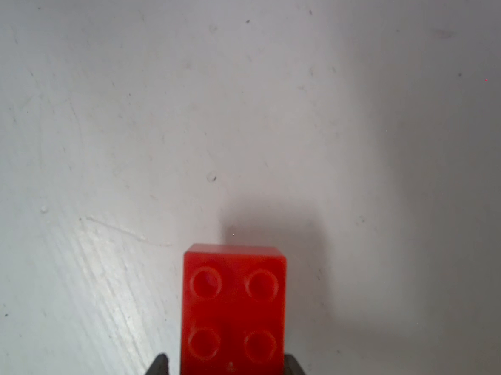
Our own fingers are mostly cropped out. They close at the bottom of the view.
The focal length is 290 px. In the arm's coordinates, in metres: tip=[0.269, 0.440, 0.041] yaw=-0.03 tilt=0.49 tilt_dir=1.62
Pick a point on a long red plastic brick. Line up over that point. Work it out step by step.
Long red plastic brick: at (232, 276)
Spot straight below the gripper: (220, 371)
Gap right in the image ~ 0.003 m
Gap up in the image ~ 0.032 m
Image right, in the arm's axes = (cos(yaw), sin(yaw)) = (cos(-0.03), sin(-0.03)) = (1.000, -0.030)
Image up, in the arm's axes = (-sin(yaw), cos(yaw)) = (0.030, 1.000)
Move = gap right * image right + gap up * image up = 0.003 * (1.000, -0.030) + 0.032 * (0.030, 1.000) = (0.004, 0.032) m
Goal = tip + move = (0.269, 0.440) + (0.004, 0.032) = (0.273, 0.472) m
Distance to move = sqrt(0.004**2 + 0.032**2) = 0.032 m
Lined up before moving (within 0.02 m)? 0.032 >= 0.02, so no
